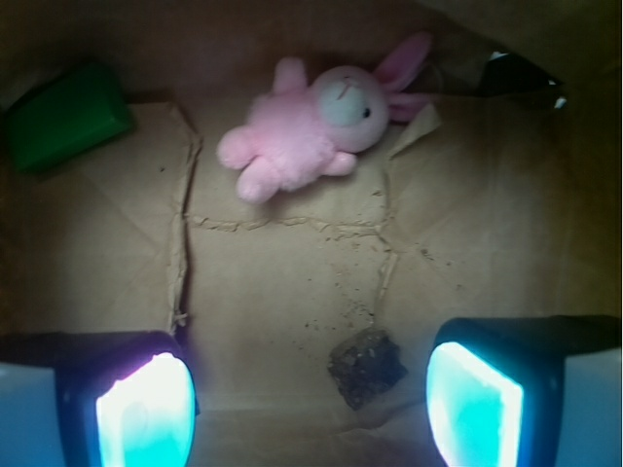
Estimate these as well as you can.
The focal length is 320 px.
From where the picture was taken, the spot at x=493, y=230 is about 16.1 centimetres away.
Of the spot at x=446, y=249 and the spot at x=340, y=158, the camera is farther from the spot at x=446, y=249.
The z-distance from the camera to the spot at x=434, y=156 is 16.0 centimetres.
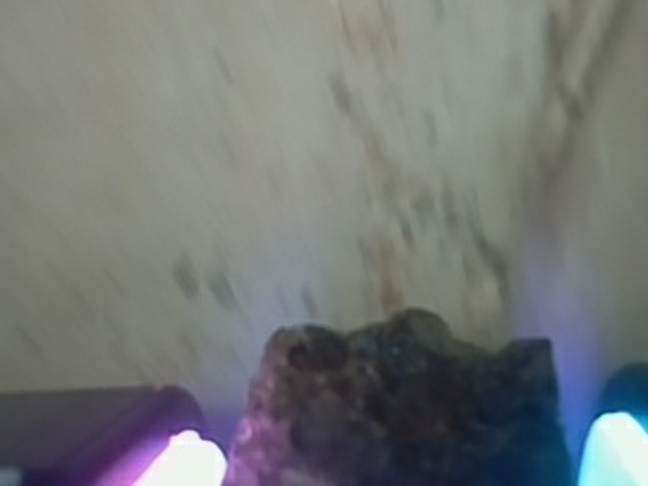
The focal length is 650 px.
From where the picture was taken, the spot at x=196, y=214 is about 7.2 centimetres away.
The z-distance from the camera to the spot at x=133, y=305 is 7.3 centimetres.
